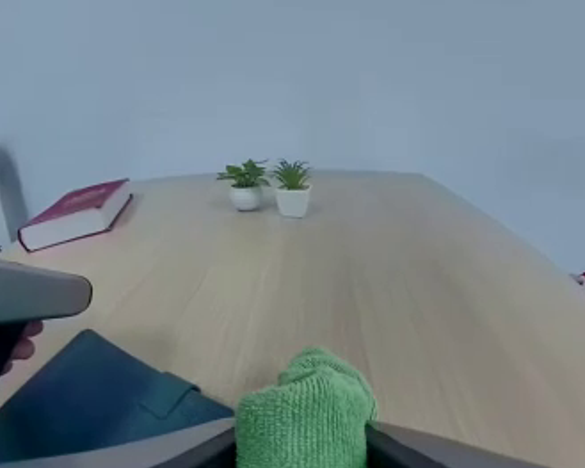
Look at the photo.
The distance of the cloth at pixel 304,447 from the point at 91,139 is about 50 inches.
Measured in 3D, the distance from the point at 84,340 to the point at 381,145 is 35 inches.
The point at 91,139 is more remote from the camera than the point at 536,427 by 33 inches.
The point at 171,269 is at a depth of 12 inches.
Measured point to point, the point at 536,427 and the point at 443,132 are 35 inches apart.
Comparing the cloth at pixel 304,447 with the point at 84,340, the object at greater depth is the point at 84,340.
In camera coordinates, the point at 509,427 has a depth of 4 inches.
